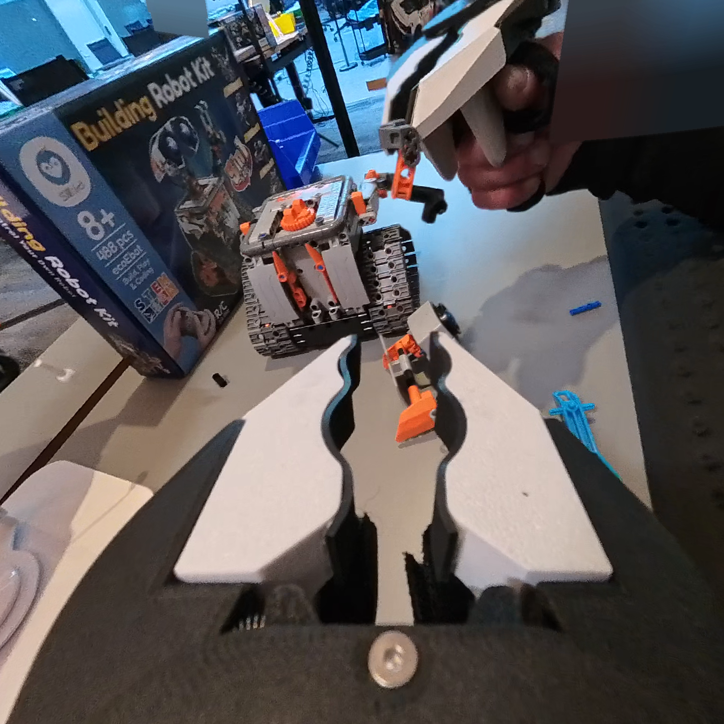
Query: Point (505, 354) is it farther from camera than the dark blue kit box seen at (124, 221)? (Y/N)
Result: N
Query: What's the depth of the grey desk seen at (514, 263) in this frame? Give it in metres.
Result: 0.394 meters
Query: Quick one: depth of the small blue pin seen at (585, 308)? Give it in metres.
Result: 0.318 meters
